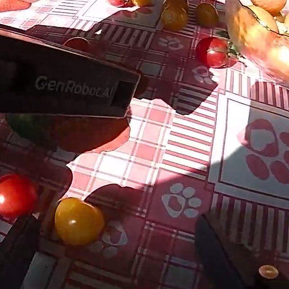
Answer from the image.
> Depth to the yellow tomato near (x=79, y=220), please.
Close to 4.3 inches.
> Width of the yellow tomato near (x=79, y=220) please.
That'd be about 0.9 inches.
